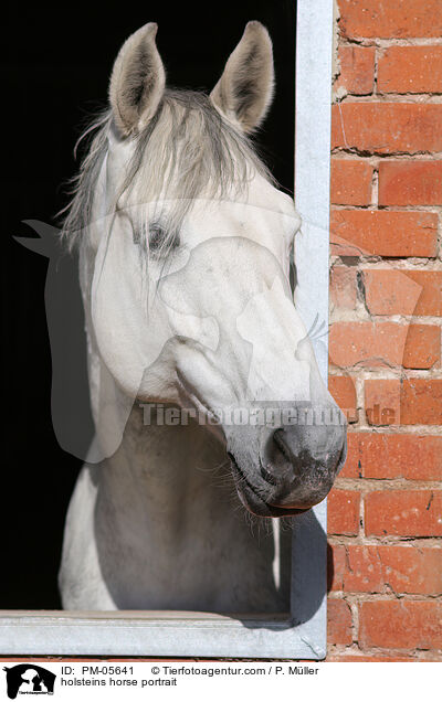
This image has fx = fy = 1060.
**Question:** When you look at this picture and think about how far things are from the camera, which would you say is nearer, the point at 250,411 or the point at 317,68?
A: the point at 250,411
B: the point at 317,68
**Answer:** A

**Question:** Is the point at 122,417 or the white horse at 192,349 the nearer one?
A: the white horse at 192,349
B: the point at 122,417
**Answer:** A

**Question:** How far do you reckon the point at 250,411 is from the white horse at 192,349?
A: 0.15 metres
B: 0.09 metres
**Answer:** A

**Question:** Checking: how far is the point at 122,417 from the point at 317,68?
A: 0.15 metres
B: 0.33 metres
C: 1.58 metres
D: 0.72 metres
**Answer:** D

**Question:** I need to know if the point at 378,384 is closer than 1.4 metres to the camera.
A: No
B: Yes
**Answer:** A

